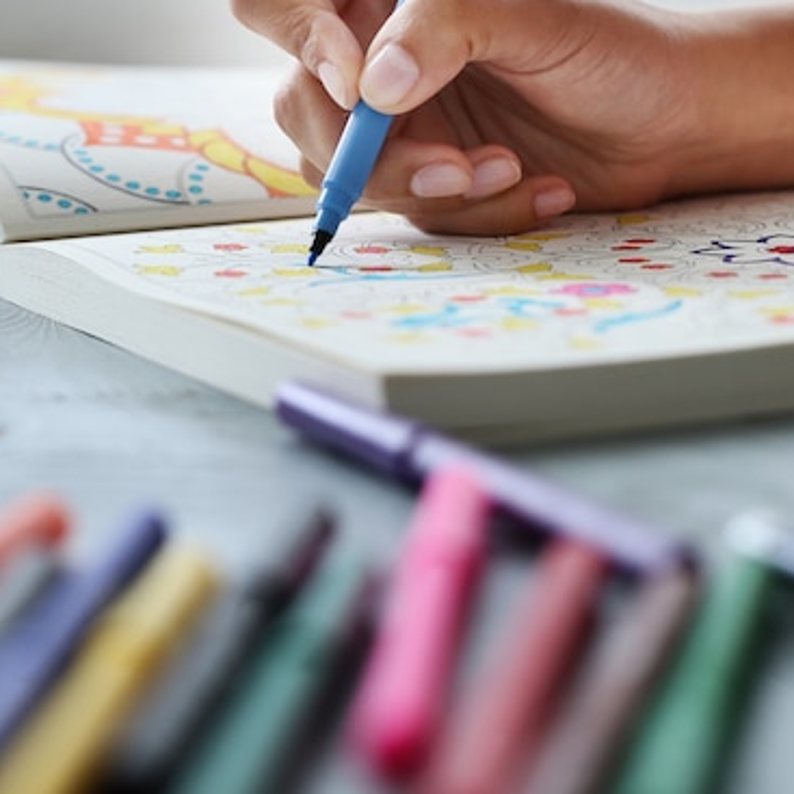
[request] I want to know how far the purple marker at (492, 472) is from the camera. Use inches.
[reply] That's 22.9 inches.
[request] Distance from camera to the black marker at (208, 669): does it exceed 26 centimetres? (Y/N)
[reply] Y
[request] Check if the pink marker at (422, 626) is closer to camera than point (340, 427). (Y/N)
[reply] Y
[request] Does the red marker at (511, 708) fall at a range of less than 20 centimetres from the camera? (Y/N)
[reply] N
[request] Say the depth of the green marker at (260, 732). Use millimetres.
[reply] I'd estimate 446 millimetres.
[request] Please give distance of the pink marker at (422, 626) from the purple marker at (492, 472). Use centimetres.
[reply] About 9.9 centimetres apart.
